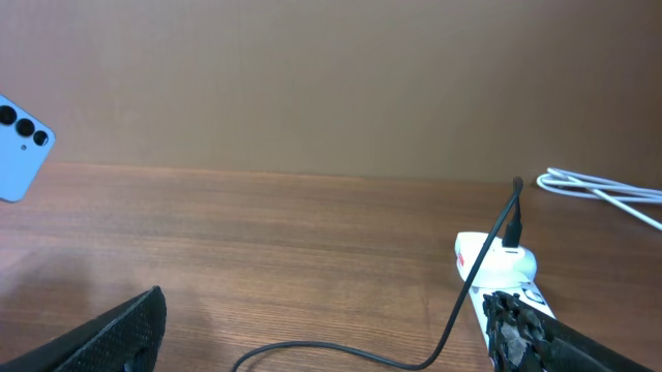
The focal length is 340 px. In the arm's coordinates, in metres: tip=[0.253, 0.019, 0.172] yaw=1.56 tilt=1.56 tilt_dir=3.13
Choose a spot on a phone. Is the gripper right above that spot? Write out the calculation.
Phone: at (26, 135)
Spot straight below the gripper: below the picture
Gap right in the picture: about -0.245 m
Gap up in the picture: about 0.188 m
Picture right, in the arm's axes = (cos(yaw), sin(yaw)) = (cos(1.56), sin(1.56)) = (0.011, 1.000)
Picture up, in the arm's axes = (-sin(yaw), cos(yaw)) = (-1.000, 0.011)
Move = gap right * picture right + gap up * picture up = -0.245 * (0.011, 1.000) + 0.188 * (-1.000, 0.011) = (-0.191, -0.243) m
New position = tip + move = (0.253, 0.019) + (-0.191, -0.243) = (0.062, -0.224) m
Distance to move = sqrt((-0.191)^2 + (-0.243)^2) = 0.309 m
Lined up (within 0.02 m)? 0.309 >= 0.02, so no
